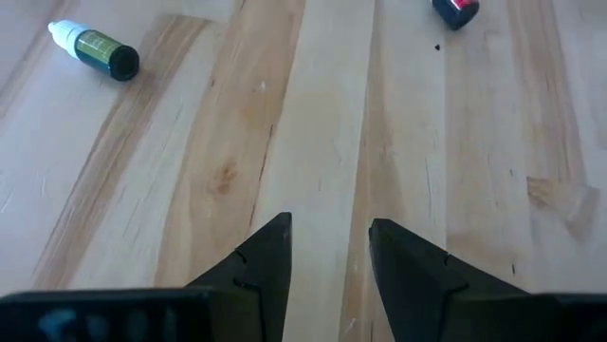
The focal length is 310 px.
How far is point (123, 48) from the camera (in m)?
0.164
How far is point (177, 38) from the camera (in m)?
0.186
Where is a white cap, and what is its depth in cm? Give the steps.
Position in the image: (66, 29)
Edges: (60, 46), (71, 21)
Span in pixels = √((71 − 60)² + (46 − 21)²) = 27 px
Physical span ≈ 1.5 cm
Distance = focal length × physical span / span in pixels = 310 × 1.5 / 27 = 17.2 cm
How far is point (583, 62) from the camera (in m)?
0.211
